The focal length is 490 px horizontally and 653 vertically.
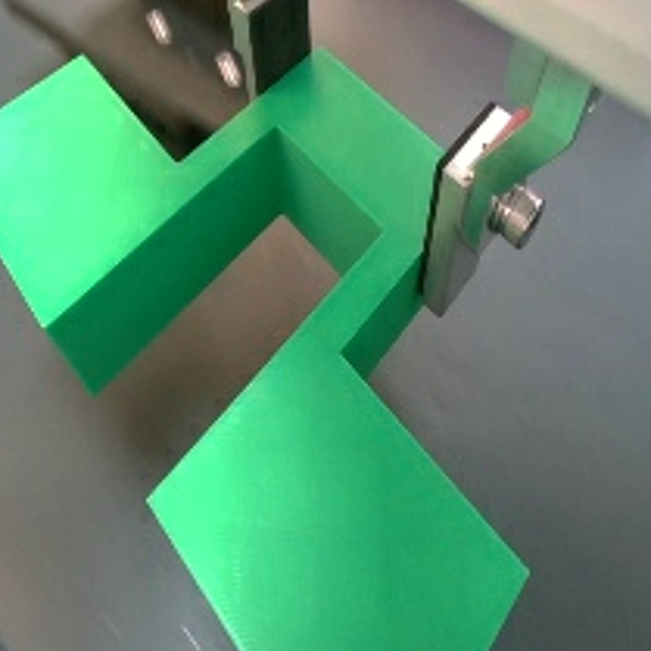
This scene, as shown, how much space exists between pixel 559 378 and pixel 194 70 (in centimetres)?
21.5

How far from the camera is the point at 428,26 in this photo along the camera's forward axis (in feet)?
0.944

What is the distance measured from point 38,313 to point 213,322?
87 mm

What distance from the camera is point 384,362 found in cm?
20.0

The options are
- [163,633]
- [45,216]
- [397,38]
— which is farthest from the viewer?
[397,38]

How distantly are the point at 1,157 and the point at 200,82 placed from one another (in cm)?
13.4

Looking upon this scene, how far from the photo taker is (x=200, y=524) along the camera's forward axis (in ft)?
0.332

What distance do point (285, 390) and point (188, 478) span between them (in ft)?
0.083

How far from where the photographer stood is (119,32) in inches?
10.72

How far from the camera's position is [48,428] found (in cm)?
18.8

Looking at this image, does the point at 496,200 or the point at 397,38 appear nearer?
the point at 496,200

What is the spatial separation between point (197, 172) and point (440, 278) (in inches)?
2.89

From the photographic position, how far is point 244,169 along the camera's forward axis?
0.489 ft

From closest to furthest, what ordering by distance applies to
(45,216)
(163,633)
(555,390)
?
(45,216) → (163,633) → (555,390)

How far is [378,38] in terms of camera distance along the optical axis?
28.3 cm

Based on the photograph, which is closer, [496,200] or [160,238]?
[496,200]

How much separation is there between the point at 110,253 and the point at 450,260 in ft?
0.294

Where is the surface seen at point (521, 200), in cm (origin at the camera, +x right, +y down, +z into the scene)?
(4.6, -2.2, 11.2)

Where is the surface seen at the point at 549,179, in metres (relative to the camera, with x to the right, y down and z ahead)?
(0.113, -0.055, 0.239)

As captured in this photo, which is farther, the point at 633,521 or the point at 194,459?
the point at 633,521

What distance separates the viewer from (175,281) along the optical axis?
5.93 inches

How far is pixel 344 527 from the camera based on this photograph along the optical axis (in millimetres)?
102

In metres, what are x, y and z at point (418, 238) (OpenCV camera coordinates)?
(0.026, -0.018, 0.132)
